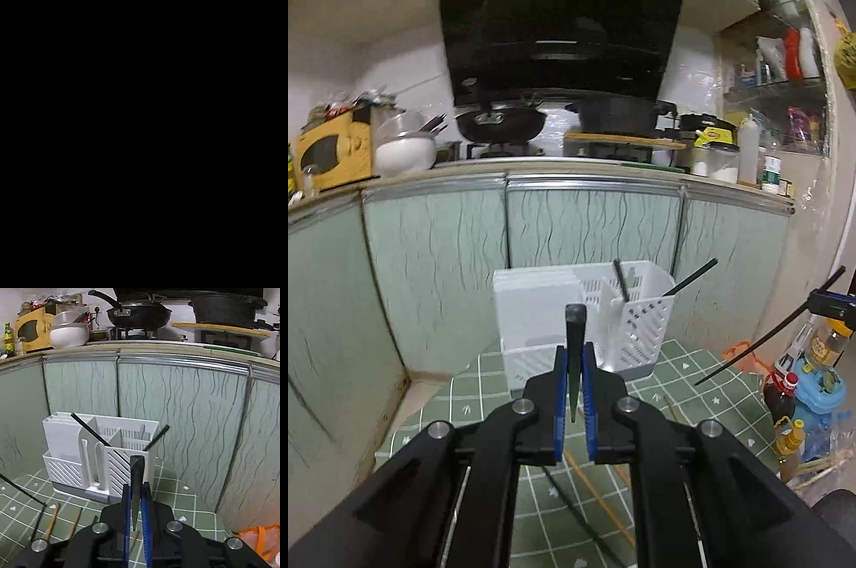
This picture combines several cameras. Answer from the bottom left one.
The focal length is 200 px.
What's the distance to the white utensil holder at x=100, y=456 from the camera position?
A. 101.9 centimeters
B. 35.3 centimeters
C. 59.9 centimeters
B
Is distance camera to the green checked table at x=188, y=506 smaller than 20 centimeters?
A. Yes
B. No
B
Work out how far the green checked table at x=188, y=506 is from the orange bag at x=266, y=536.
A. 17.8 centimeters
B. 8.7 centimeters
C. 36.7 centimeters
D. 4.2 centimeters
C
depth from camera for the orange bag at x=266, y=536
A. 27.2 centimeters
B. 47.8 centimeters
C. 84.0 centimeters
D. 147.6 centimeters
B
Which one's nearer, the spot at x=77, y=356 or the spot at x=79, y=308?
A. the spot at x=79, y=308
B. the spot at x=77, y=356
B
